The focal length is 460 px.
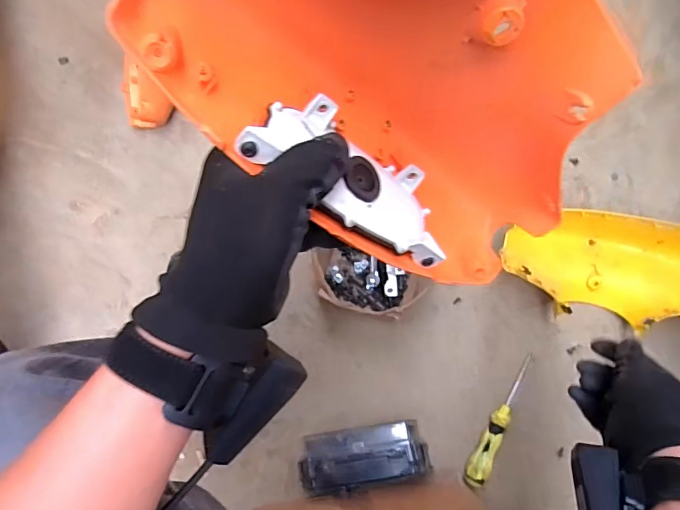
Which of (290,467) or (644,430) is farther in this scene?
(290,467)

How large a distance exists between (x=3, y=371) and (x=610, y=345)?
544mm

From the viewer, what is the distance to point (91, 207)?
0.760 metres

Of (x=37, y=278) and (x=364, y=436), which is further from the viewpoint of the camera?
(x=37, y=278)

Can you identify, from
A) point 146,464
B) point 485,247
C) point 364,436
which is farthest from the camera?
point 364,436

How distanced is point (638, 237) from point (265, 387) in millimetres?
657

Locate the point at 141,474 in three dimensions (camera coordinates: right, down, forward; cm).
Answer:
(-9.2, 10.2, 21.3)

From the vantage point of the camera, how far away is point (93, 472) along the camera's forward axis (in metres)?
0.199

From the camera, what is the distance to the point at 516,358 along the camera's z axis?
0.699 meters

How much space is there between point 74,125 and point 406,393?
0.694 meters

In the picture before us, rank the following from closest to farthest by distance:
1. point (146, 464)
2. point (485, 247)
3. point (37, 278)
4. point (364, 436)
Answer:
1. point (146, 464)
2. point (485, 247)
3. point (364, 436)
4. point (37, 278)

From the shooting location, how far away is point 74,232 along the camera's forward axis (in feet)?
2.428

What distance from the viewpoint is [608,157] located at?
2.411ft

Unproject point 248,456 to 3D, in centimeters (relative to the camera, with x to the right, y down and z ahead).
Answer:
(-15.1, 33.0, 75.2)

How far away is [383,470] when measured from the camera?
0.648 metres

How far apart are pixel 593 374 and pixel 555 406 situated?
25.6 cm

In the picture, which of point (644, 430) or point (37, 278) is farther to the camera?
point (37, 278)

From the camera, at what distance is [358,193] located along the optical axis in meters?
0.277

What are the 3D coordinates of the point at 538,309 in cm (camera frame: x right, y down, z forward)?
(30.0, 8.2, 70.5)

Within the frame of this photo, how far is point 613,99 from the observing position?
0.239m

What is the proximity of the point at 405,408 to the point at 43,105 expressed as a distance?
30.26 inches

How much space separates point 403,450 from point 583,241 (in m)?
0.417

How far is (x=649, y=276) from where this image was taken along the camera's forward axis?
2.203 ft
